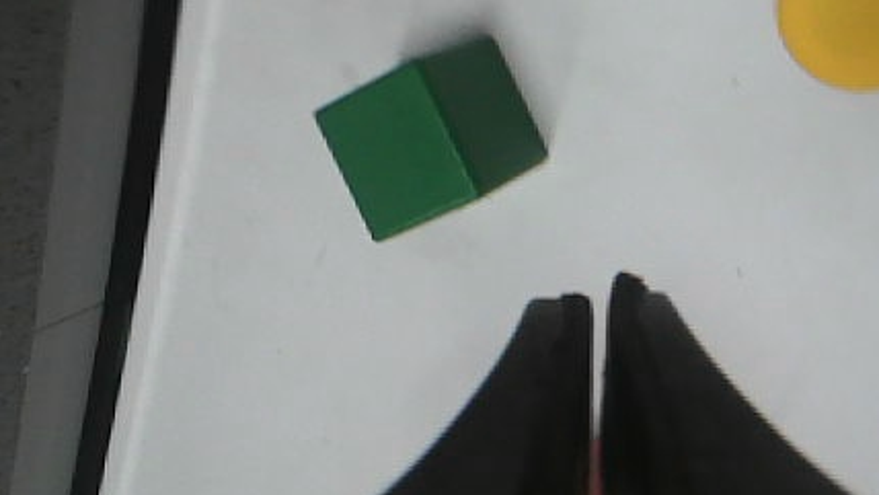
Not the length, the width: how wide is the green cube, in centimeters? 6.4
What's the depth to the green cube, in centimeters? 31.2
